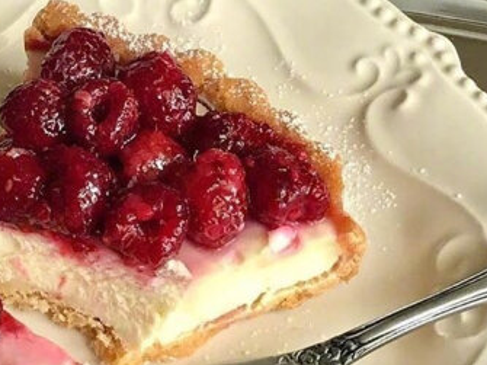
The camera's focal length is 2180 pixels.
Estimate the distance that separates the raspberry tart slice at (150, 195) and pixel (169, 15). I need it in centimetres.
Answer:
6.7 cm.
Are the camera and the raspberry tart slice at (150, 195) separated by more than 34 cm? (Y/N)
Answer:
Y.
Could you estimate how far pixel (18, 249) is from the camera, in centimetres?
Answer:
51.0 cm.
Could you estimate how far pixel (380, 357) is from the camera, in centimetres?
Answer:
49.0 cm.
